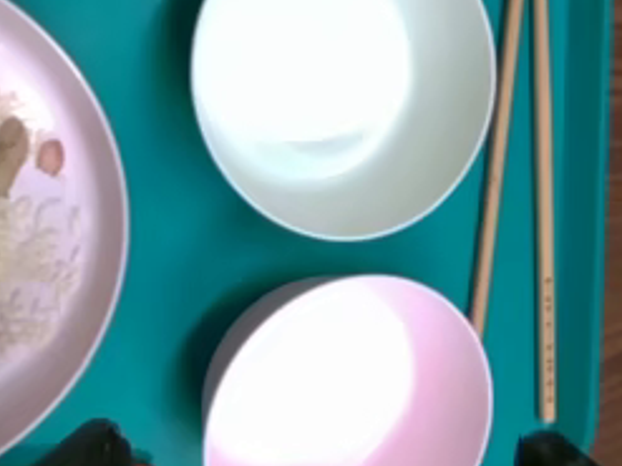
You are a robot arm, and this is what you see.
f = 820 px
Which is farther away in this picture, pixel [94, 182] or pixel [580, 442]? Pixel [580, 442]
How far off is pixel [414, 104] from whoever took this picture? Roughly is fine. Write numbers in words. Thirty-four centimetres
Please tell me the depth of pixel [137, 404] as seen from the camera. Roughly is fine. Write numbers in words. Thirty-three centimetres
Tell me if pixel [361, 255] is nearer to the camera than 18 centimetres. No
